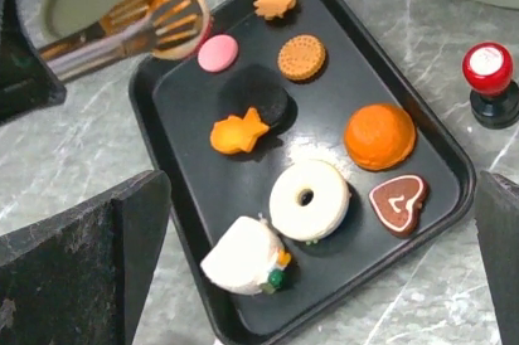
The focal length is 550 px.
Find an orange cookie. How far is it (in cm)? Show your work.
Pixel: (302, 54)
Opposite edges: (284, 75), (319, 40)
Apparent size = √((319 − 284)² + (75 − 40)²) = 49 px
Actual size ≈ 4.8 cm
Depth = focal length × actual size ÷ apparent size = 550 × 4.8 ÷ 49 = 53.9 cm
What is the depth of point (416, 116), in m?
0.465
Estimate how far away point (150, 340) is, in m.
0.469
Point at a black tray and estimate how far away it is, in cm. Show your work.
Pixel: (222, 186)
Opposite edges: (175, 224), (398, 72)
Apparent size = √((398 − 175)² + (224 − 72)²) = 270 px
Actual size ≈ 23.9 cm
Depth = focal length × actual size ÷ apparent size = 550 × 23.9 ÷ 270 = 48.7 cm
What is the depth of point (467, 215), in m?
0.423
